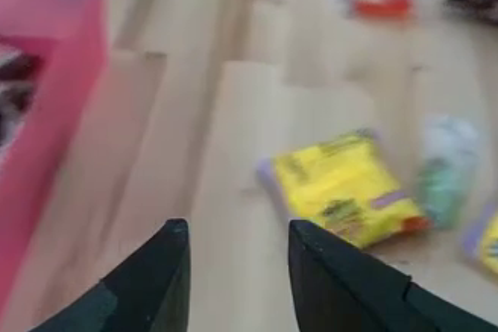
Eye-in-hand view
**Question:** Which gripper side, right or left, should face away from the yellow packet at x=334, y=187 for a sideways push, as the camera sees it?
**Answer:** Left

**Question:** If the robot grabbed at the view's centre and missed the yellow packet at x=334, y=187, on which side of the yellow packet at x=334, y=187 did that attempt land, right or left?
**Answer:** Left

